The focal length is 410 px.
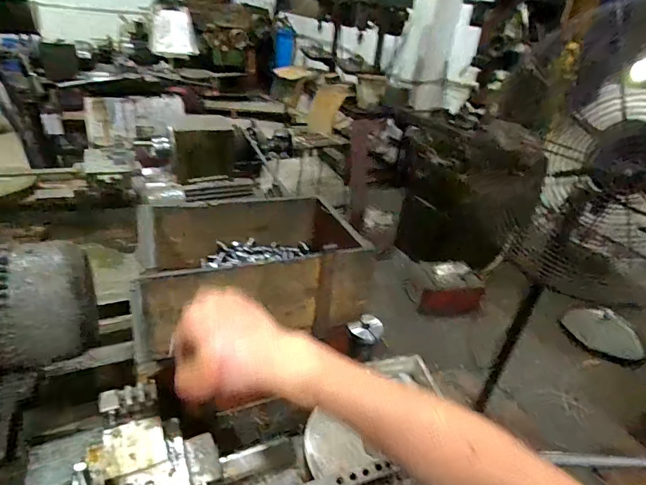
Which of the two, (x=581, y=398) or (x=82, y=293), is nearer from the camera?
(x=82, y=293)

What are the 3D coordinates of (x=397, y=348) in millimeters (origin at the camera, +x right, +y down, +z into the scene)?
(411, 581, 2238)

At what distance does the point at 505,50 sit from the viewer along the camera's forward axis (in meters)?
2.015

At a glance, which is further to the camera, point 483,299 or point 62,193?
point 483,299

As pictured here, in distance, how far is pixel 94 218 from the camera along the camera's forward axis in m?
1.322

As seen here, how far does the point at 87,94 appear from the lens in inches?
95.10

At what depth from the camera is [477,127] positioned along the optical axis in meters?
2.107

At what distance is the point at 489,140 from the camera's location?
202.7cm

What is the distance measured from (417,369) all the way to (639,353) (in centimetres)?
205.3

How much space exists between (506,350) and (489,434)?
1.349m

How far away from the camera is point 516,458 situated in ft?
0.986

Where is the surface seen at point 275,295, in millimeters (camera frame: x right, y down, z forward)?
(-74, 83, 637)

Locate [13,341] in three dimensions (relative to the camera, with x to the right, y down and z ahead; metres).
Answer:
(-0.430, 0.138, 0.565)

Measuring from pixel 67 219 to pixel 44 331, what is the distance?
2.679 feet

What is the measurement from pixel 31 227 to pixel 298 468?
3.570 ft

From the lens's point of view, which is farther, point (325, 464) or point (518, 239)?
point (518, 239)

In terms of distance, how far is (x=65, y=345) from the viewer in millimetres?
594

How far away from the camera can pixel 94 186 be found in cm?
109.2

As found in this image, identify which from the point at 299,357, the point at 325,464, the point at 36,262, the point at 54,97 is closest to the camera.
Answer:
the point at 299,357

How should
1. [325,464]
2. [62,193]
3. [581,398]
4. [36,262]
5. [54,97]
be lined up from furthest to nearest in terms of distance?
[54,97] > [581,398] > [62,193] > [36,262] > [325,464]

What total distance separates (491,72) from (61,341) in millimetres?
2271

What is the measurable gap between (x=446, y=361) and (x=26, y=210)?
1.900 meters

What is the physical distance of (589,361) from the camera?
1859mm
